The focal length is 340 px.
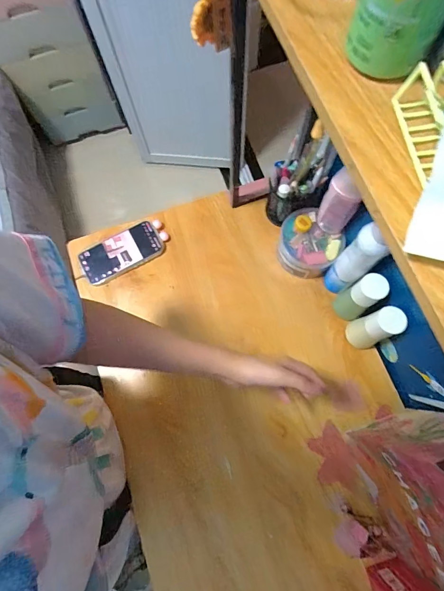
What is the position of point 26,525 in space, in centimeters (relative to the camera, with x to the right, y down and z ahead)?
(-11.6, 13.7, 20.4)

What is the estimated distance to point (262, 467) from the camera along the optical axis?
62.4 cm

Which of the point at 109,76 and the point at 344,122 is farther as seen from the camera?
the point at 109,76

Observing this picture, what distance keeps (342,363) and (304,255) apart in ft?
0.762

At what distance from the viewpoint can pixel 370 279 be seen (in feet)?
1.838

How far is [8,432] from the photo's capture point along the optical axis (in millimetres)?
211

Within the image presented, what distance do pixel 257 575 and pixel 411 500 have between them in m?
0.279

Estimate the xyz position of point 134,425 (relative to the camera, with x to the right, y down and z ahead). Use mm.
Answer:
(-168, 251, 660)

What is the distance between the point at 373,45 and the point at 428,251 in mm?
147

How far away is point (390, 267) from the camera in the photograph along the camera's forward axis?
561mm

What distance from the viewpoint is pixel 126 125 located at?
6.129 feet

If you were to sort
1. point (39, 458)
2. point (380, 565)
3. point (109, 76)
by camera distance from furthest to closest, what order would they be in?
point (109, 76), point (380, 565), point (39, 458)

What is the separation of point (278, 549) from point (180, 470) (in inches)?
8.13

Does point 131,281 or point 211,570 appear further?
point 131,281

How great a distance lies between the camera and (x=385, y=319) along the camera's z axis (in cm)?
54.3

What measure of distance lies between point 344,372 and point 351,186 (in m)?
0.369

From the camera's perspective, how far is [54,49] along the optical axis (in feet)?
4.777

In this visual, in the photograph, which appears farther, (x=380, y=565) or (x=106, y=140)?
(x=106, y=140)

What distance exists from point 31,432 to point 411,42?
0.364 meters

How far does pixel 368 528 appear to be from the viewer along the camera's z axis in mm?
553

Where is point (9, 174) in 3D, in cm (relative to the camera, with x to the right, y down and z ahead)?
(-79.7, -45.3, 128.7)

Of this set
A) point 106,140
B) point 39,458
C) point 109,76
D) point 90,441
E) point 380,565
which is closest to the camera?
point 39,458

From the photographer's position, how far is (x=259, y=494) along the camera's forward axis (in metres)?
0.609
